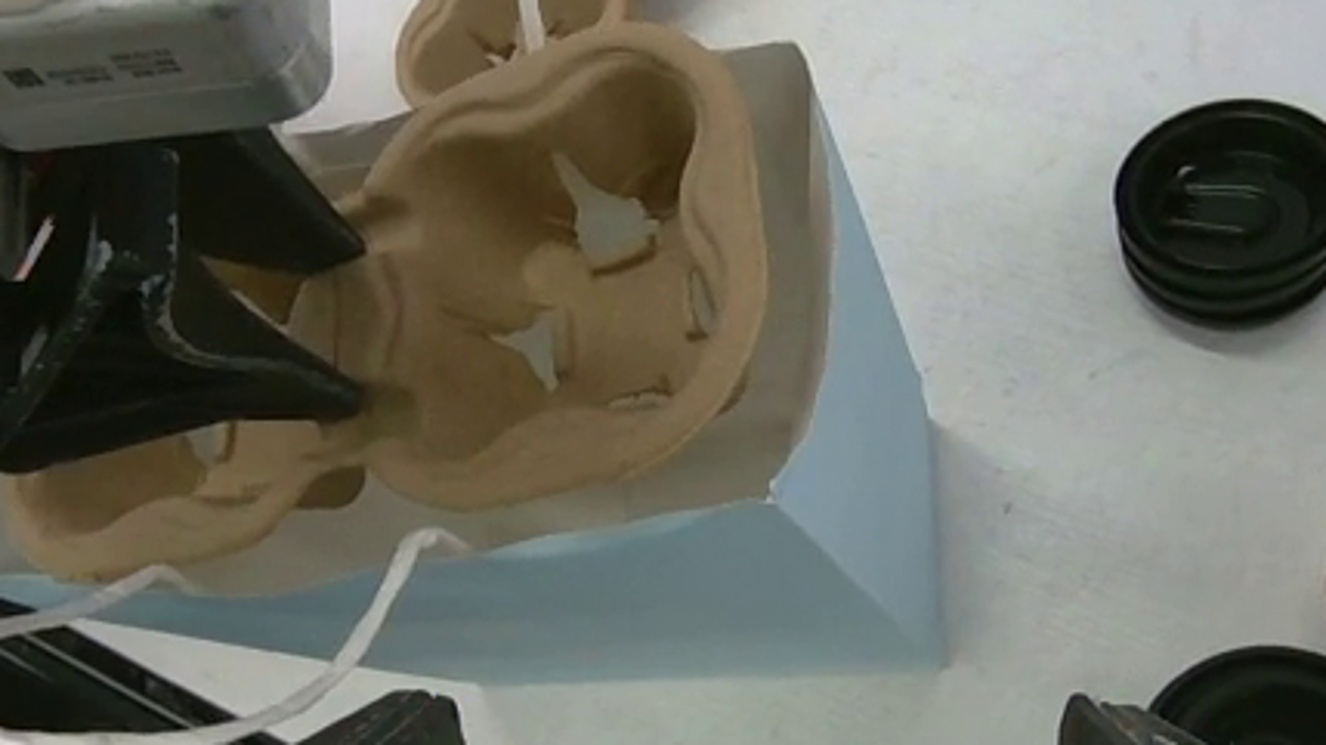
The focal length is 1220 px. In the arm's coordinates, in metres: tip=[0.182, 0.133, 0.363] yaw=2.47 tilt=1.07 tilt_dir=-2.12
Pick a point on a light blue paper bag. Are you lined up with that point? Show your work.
Light blue paper bag: pixel (777, 551)
Going straight down, the gripper lands at: (953, 696)
Offset right in the image ≈ -0.024 m
Offset up in the image ≈ 0.031 m
Image right, in the arm's axes = (cos(yaw), sin(yaw)) = (cos(2.47), sin(2.47)) = (-0.783, 0.622)
Image up, in the arm's axes = (-sin(yaw), cos(yaw)) = (-0.622, -0.783)
Move = offset right × image right + offset up × image up = -0.024 × (-0.783, 0.622) + 0.031 × (-0.622, -0.783) = (0.000, -0.039) m
New position = tip + move = (0.182, 0.133) + (0.000, -0.039) = (0.182, 0.094) m
Distance to move = √(0.000² + (-0.039)²) = 0.039 m
Lined up (within 0.02 m)? 0.039 ≥ 0.02, so no
